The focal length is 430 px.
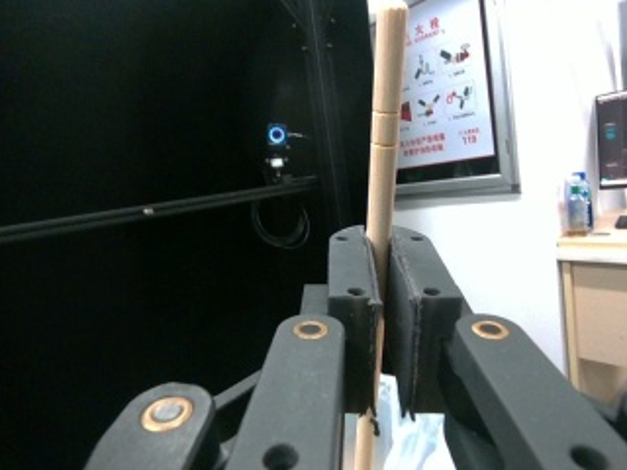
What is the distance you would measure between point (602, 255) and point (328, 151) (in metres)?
0.98

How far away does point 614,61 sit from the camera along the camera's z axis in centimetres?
164.9

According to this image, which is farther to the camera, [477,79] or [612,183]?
[612,183]

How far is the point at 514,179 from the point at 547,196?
0.397 feet

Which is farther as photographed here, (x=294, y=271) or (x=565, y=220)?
(x=294, y=271)

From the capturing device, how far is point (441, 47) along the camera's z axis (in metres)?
1.49

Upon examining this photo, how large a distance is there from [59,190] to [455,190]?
129.5 cm

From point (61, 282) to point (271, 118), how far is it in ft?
2.84

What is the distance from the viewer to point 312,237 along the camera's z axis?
171.9 centimetres

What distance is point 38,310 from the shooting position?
46.49 inches

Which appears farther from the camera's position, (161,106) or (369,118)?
(369,118)

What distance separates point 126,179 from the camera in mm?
1293

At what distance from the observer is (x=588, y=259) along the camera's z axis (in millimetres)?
1291

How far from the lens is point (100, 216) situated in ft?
4.03

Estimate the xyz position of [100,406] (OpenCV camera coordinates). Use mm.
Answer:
(-623, 505, 1285)

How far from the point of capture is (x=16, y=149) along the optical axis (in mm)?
1132

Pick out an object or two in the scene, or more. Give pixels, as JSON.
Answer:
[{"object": "chopstick", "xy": [386, 147]}]

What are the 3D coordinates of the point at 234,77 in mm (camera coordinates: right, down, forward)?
(-273, -547, 1492)
